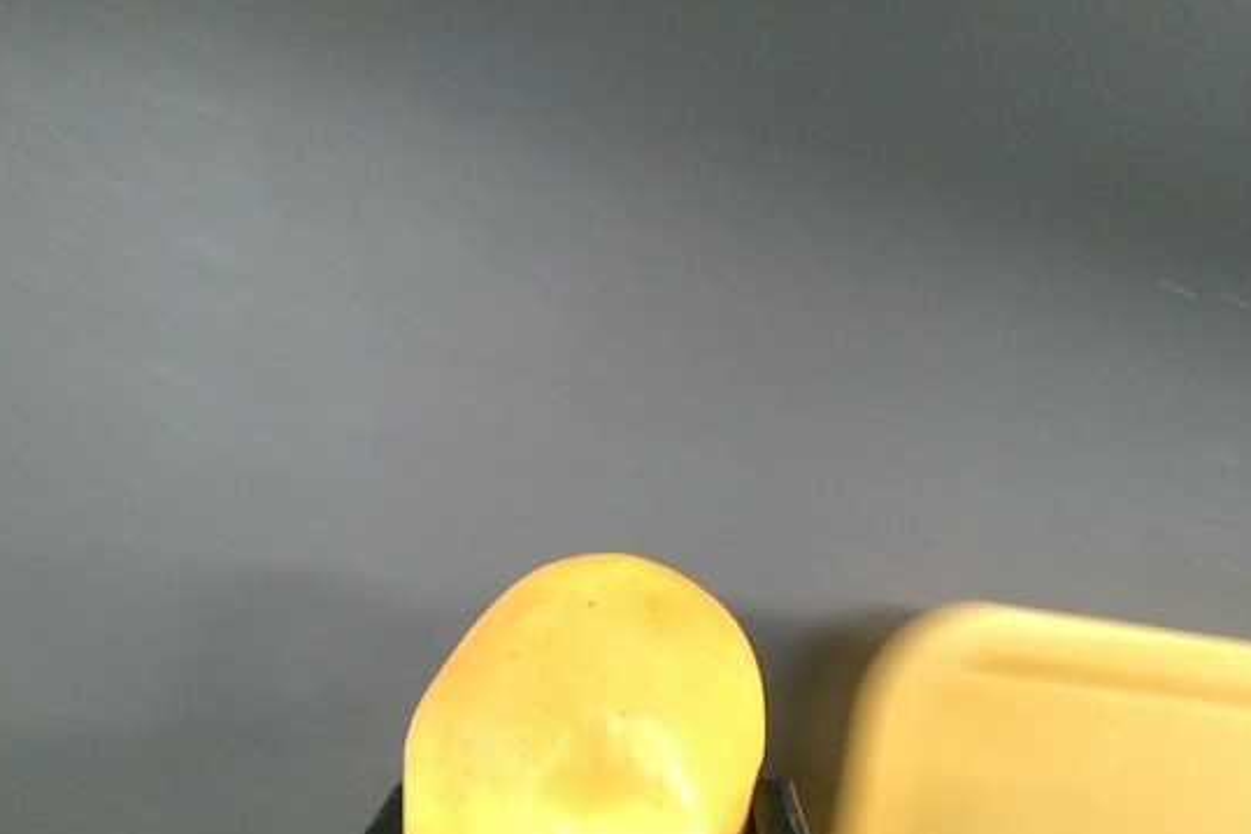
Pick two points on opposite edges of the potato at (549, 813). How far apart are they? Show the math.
Real span ≈ 5.3 cm
Endpoints: (403, 813), (749, 813)
Apparent span = 749 - 403 = 346 px
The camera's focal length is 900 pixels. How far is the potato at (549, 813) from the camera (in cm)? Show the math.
Distance from the camera = focal length · real span / apparent span = 900 · 5.3 / 346 = 13.8 cm
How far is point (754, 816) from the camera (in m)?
0.145
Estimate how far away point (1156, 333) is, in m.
0.293
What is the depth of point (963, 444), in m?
0.286
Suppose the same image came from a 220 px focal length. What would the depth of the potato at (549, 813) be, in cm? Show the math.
Distance from the camera = focal length · real span / apparent span = 220 · 5.3 / 346 = 3.4 cm
